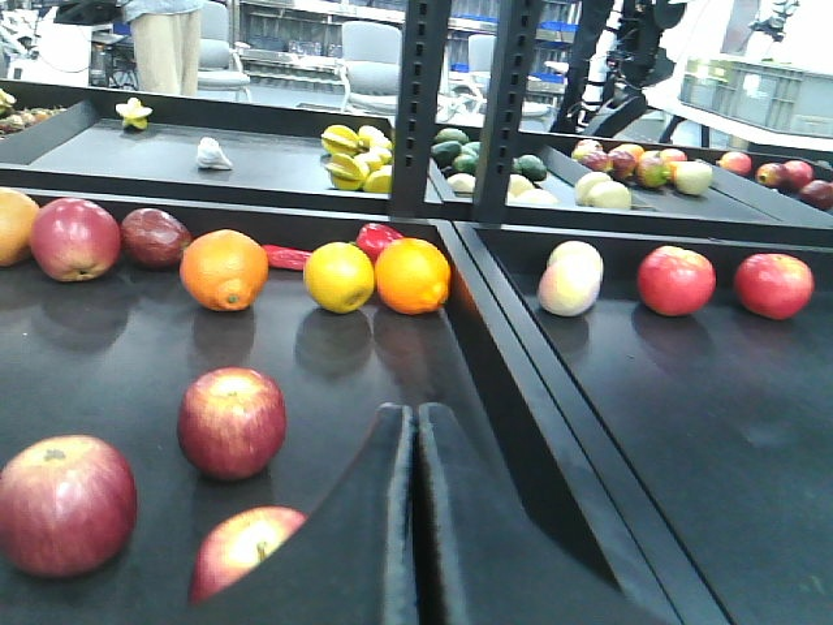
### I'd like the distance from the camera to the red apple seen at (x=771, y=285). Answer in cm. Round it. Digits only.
89

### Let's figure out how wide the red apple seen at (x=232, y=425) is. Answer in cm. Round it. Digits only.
8

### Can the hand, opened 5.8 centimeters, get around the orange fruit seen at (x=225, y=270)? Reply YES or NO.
NO

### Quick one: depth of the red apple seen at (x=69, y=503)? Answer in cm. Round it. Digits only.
38

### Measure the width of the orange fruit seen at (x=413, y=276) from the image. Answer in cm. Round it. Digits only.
9

